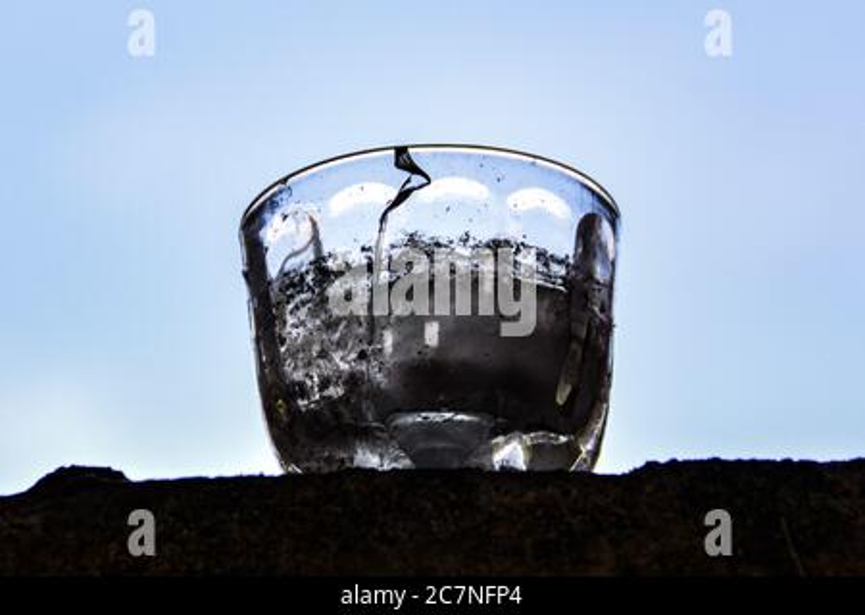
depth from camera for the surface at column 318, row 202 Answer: 57.3 cm
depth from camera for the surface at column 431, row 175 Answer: 57.0 cm
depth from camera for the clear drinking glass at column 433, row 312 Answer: 55.6 cm
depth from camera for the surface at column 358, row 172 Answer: 57.2 cm
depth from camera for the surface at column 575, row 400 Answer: 56.7 cm
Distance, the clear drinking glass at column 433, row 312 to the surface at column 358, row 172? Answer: 3.8 cm
